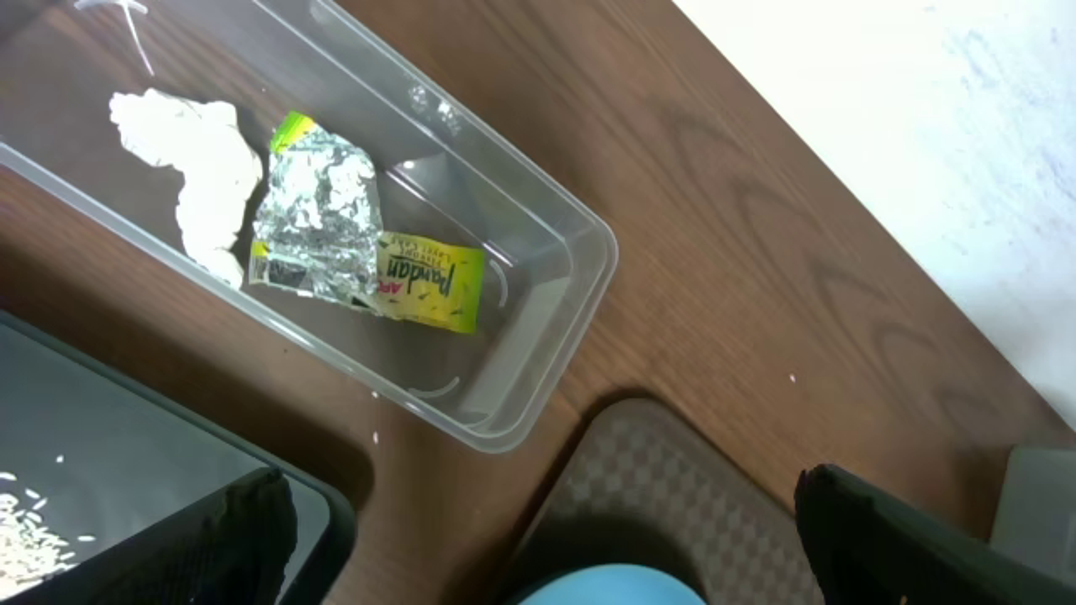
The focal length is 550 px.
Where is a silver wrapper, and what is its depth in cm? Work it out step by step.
Location: (320, 212)
Edges: (312, 295), (325, 131)
Span in pixels = sqrt((325 - 312)^2 + (295 - 131)^2) = 165 px
Actual span ≈ 8.8 cm
Distance = focal length * actual span / span in pixels = 550 * 8.8 / 165 = 29.3 cm
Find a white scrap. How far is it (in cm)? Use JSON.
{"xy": [180, 135], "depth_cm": 27.2}
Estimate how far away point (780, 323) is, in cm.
46.8
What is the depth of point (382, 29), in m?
0.358
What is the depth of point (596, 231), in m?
0.287
